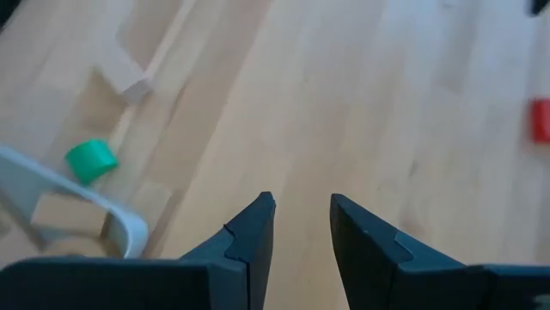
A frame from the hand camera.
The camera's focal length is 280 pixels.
Q1. how to center the jaws on the wood block at (60,215)? left or right, up or down, how much
Tell me briefly.
A1. Translate 20.7 cm left and 7.9 cm down.

Q2. Relative to the hand, does the green block at (90,159) fall on the left or right? Tell me briefly.
A2. Left.

Q3. Moving forward 8 cm along where it's aimed, does the hand stay short of the wood block at (60,215)?
A3. yes

